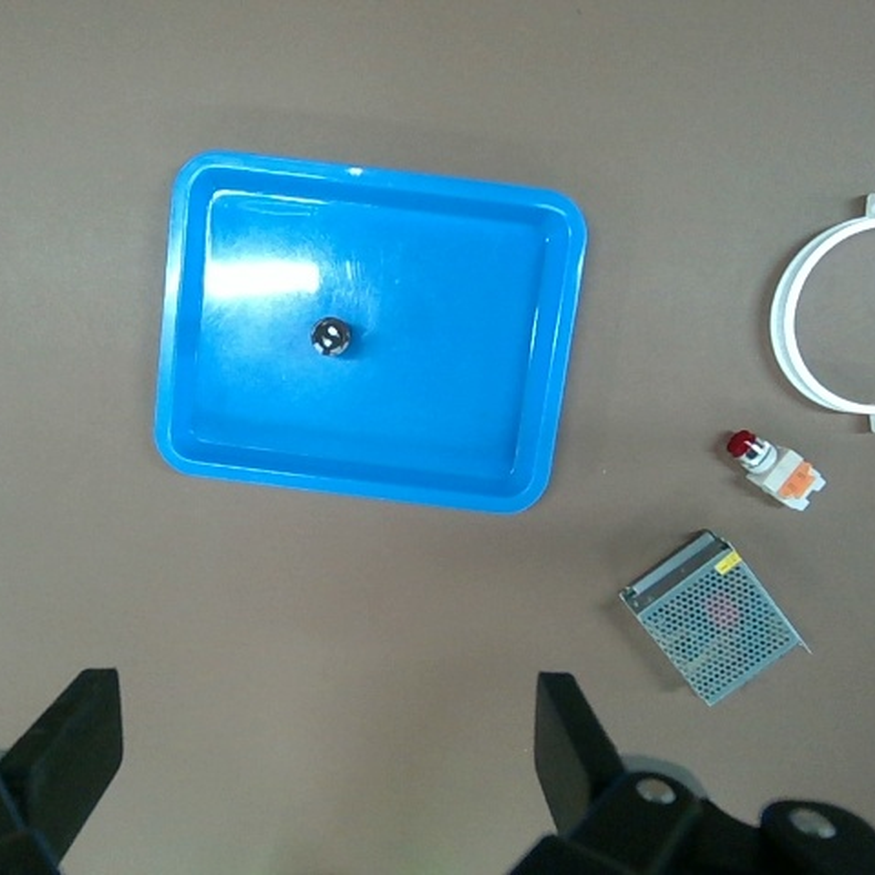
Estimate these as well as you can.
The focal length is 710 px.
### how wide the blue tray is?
Somewhere near 333 mm.

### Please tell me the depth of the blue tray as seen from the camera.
Approximately 593 mm.

